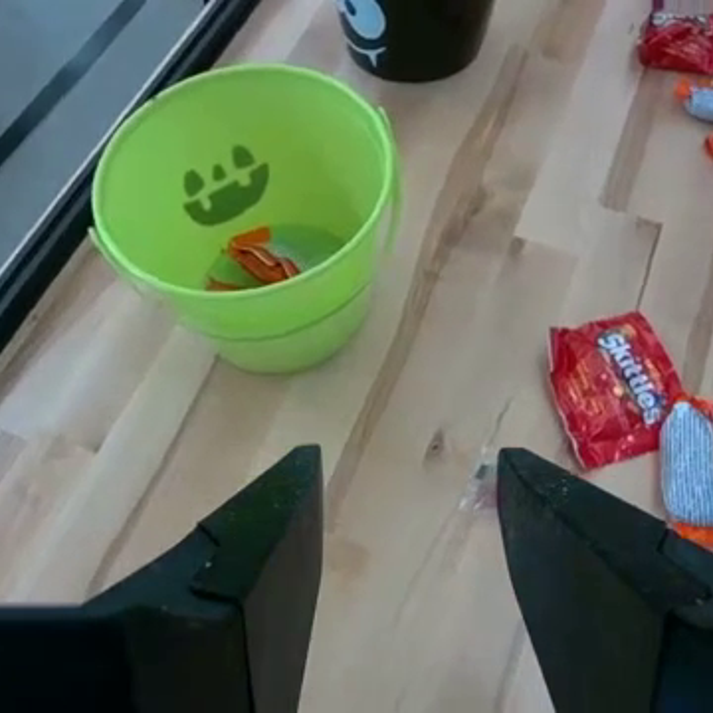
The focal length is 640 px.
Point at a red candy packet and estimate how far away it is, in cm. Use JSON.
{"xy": [614, 377], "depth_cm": 36.4}
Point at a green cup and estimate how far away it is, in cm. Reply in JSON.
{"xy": [258, 147], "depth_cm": 38.2}
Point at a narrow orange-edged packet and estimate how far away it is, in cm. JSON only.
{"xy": [698, 474], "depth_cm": 32.5}
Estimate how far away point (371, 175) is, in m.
0.34
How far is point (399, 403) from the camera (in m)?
0.38
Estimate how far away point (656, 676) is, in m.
0.06
